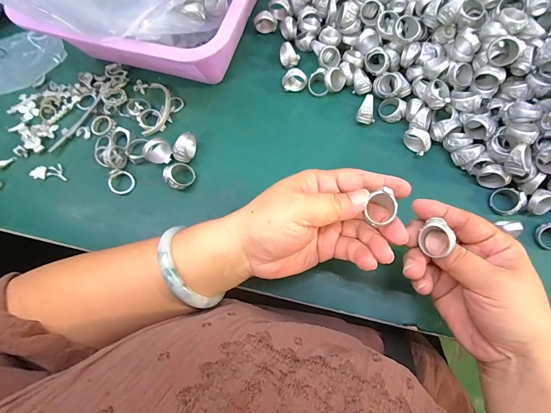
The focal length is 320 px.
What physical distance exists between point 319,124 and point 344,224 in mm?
138

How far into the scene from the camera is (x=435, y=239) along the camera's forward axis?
228 millimetres

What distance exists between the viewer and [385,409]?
0.575 feet

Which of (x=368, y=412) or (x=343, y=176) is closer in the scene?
(x=368, y=412)

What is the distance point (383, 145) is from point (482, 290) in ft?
0.575

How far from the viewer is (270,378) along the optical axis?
17.6 centimetres

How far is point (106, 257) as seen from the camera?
0.259m

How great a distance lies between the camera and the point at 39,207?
1.153ft

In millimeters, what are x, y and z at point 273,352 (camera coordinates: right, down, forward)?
(1, 86, 198)

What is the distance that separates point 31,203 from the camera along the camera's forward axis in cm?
35.3

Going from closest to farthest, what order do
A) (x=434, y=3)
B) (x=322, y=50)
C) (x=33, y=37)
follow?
(x=434, y=3), (x=322, y=50), (x=33, y=37)

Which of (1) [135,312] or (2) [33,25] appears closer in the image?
(1) [135,312]

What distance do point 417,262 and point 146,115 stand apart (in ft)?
1.005

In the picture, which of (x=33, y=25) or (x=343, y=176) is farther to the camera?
(x=33, y=25)

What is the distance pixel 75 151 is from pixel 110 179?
6.2 cm

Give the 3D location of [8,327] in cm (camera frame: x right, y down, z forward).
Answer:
(-15.9, 7.2, 22.1)

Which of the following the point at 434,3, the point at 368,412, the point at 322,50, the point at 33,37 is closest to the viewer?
the point at 368,412

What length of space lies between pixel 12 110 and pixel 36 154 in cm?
6.6

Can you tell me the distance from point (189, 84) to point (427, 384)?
0.393 meters

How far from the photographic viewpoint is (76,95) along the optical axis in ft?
1.241

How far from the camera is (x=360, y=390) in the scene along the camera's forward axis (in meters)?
0.179

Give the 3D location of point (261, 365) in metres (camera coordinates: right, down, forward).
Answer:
(-0.006, 0.086, 0.184)

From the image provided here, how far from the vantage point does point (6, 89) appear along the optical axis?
38.8 centimetres
